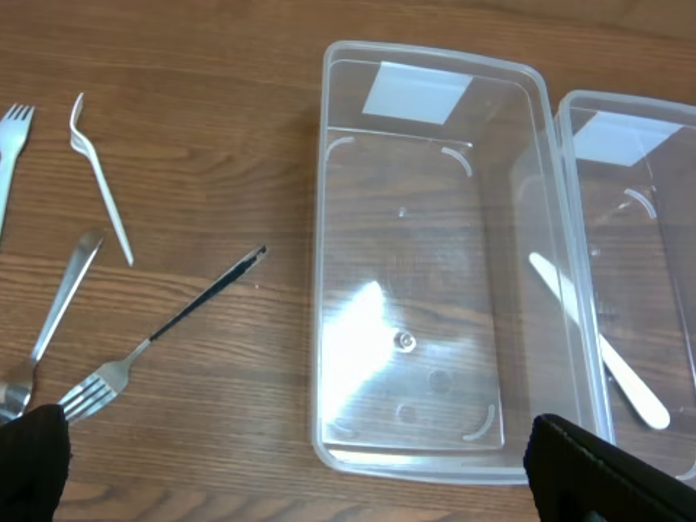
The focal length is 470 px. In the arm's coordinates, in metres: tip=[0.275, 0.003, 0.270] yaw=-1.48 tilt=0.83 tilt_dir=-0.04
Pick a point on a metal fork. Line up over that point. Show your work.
Metal fork: at (103, 384)
Spot straight below the gripper: (246, 437)
Error right in the image ≈ -0.107 m
Error up in the image ≈ 0.035 m
Image right, in the arm's axes = (cos(yaw), sin(yaw)) = (cos(-1.48), sin(-1.48)) = (0.091, -0.996)
Image up, in the arm's axes = (-sin(yaw), cos(yaw)) = (0.996, 0.091)
Move = error right × image right + error up × image up = -0.107 × (0.091, -0.996) + 0.035 × (0.996, 0.091) = (0.025, 0.110) m
Goal = tip + move = (0.275, 0.003) + (0.025, 0.110) = (0.300, 0.113) m
Length of the move = √(0.025² + 0.110²) = 0.113 m
Lined up before moving (within 0.02 m)? 0.113 ≥ 0.02, so no
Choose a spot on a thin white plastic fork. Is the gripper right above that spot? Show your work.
Thin white plastic fork: at (81, 144)
Spot straight below the gripper: (246, 437)
Error right in the image ≈ -0.157 m
Error up in the image ≈ 0.242 m
Image right, in the arm's axes = (cos(yaw), sin(yaw)) = (cos(-1.48), sin(-1.48)) = (0.091, -0.996)
Image up, in the arm's axes = (-sin(yaw), cos(yaw)) = (0.996, 0.091)
Move = error right × image right + error up × image up = -0.157 × (0.091, -0.996) + 0.242 × (0.996, 0.091) = (0.227, 0.178) m
Goal = tip + move = (0.275, 0.003) + (0.227, 0.178) = (0.502, 0.181) m
Length of the move = √(0.227² + 0.178²) = 0.288 m
Lined up (within 0.02 m)? 0.288 ≥ 0.02, so no
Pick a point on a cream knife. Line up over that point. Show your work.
Cream knife: at (644, 400)
Spot straight below the gripper: (246, 437)
Error right in the image ≈ 0.339 m
Error up in the image ≈ 0.030 m
Image right, in the arm's axes = (cos(yaw), sin(yaw)) = (cos(-1.48), sin(-1.48)) = (0.091, -0.996)
Image up, in the arm's axes = (-sin(yaw), cos(yaw)) = (0.996, 0.091)
Move = error right × image right + error up × image up = 0.339 × (0.091, -0.996) + 0.030 × (0.996, 0.091) = (0.061, -0.335) m
Goal = tip + move = (0.275, 0.003) + (0.061, -0.335) = (0.336, -0.332) m
Length of the move = √(0.061² + (-0.335)²) = 0.341 m
Lined up before moving (within 0.02 m)? 0.341 ≥ 0.02, so no
